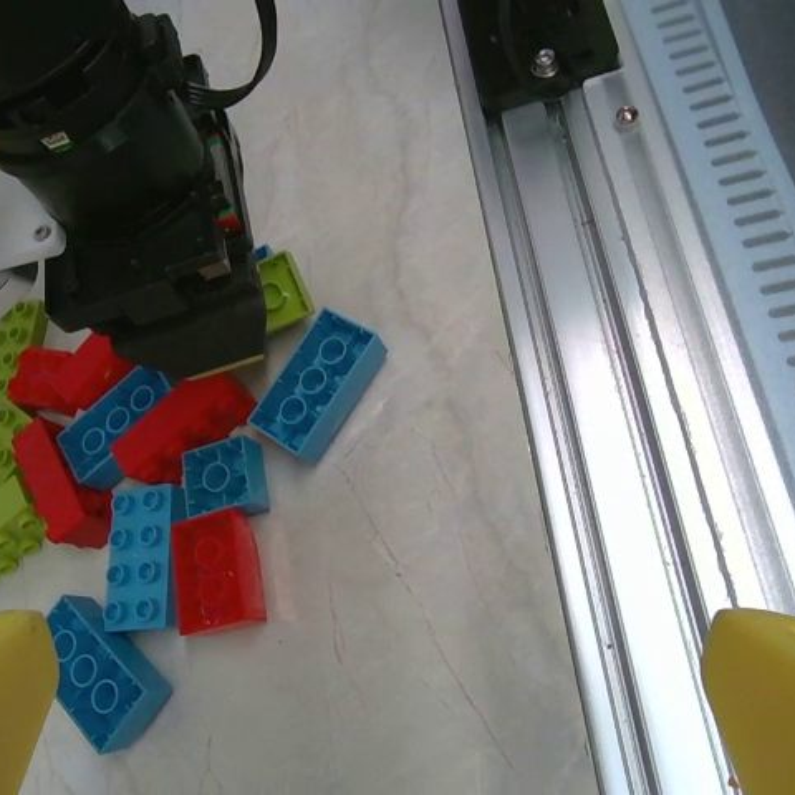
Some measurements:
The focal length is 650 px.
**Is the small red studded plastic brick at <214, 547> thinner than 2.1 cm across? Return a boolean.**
False

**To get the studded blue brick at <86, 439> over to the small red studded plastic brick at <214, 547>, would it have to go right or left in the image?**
Right

